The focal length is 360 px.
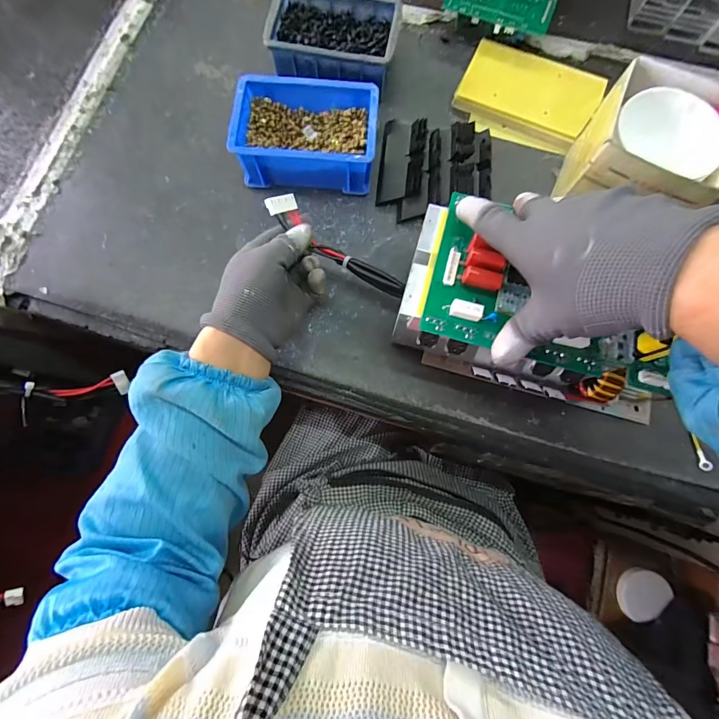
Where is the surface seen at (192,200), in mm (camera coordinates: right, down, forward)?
(-192, -182, 409)

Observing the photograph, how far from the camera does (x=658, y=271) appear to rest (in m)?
0.158

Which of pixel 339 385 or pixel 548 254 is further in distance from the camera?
pixel 339 385

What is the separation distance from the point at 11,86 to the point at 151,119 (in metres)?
0.189

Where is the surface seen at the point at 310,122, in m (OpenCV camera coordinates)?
(-0.056, -0.270, 0.406)

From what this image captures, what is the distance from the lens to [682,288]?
156mm

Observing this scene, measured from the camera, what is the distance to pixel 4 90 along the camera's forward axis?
1.462ft

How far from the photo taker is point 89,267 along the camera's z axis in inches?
15.02

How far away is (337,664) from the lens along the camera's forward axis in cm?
16.6

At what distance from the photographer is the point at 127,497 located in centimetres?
25.9

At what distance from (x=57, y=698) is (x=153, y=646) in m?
0.039

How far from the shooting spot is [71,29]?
47.4 centimetres

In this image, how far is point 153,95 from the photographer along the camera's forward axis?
1.457ft

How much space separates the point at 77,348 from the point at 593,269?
66.8cm

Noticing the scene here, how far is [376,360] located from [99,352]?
498 mm

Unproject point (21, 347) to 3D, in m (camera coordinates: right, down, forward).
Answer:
(-0.449, -0.016, 0.473)

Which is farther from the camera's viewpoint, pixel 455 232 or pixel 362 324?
pixel 362 324

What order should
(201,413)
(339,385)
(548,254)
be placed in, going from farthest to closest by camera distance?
(339,385) > (201,413) > (548,254)

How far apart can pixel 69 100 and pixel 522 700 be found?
0.712 metres

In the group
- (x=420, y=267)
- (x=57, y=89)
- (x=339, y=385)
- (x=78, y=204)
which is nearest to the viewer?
(x=420, y=267)

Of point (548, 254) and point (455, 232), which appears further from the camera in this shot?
point (455, 232)

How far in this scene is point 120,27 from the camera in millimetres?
477

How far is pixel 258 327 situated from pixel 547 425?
0.953 feet
